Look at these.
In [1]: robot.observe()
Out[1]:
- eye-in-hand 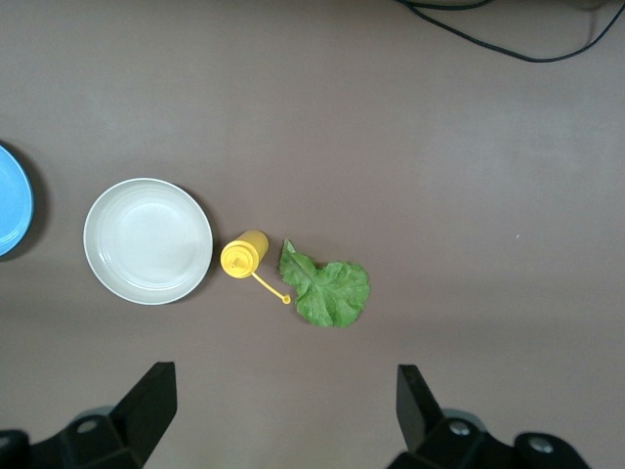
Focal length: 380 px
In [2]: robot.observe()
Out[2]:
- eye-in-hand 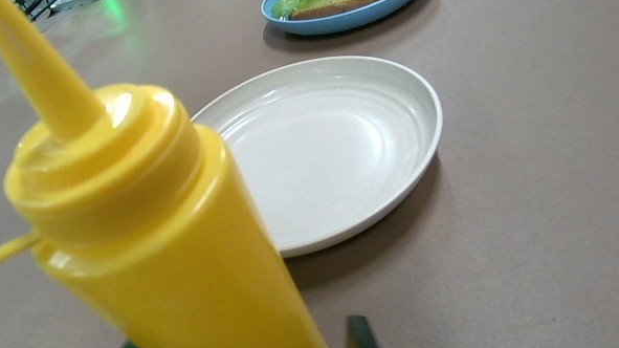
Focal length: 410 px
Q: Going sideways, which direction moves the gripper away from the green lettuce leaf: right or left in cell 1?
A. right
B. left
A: B.
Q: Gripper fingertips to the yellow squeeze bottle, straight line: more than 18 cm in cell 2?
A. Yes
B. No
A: B.
